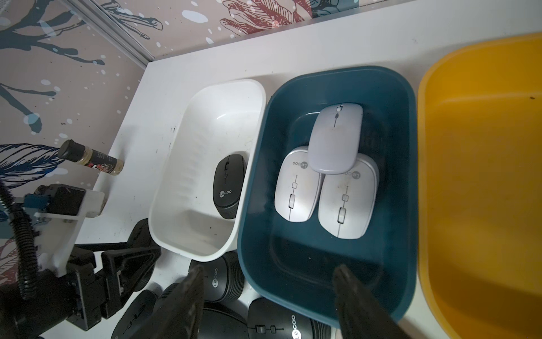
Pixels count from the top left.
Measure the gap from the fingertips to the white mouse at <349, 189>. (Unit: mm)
152 mm
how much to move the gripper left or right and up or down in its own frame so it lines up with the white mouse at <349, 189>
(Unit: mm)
right: 88 mm, then down: 29 mm
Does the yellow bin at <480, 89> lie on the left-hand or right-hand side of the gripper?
right
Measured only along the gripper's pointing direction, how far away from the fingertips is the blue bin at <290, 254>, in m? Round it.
0.11 m
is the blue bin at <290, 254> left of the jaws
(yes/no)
no
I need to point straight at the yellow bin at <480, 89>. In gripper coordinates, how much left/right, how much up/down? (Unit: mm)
right: 231 mm, then up: 66 mm
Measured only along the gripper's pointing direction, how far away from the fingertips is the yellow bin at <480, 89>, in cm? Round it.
16 cm
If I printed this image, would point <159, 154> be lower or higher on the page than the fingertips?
higher
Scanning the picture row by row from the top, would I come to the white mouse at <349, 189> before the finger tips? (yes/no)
yes
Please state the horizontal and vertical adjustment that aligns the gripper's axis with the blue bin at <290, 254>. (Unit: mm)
right: 26 mm, then down: 116 mm
